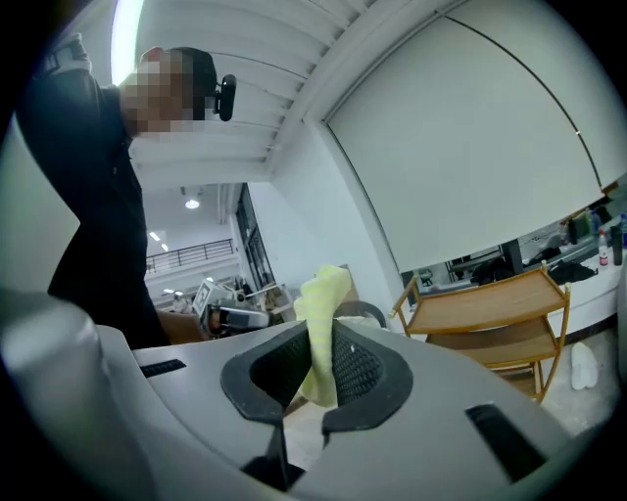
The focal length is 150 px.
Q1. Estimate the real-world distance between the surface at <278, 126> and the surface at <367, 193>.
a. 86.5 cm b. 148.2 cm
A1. b

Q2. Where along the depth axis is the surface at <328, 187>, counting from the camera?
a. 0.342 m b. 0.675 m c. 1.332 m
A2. c

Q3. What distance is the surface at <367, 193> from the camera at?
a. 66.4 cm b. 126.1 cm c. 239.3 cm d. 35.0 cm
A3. b

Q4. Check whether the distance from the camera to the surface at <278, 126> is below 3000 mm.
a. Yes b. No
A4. a

